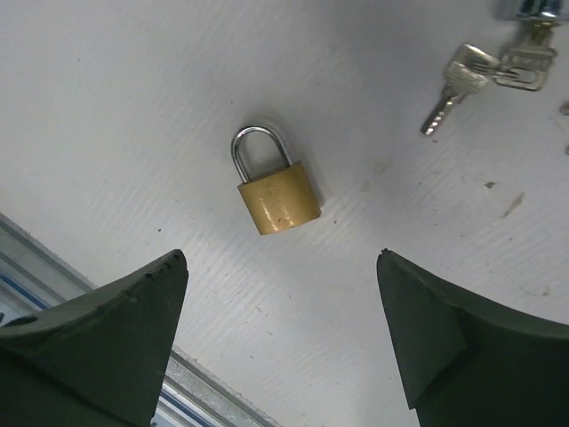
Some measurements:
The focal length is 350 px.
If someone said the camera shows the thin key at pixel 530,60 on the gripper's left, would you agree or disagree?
disagree

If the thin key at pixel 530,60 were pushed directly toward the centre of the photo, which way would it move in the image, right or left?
left

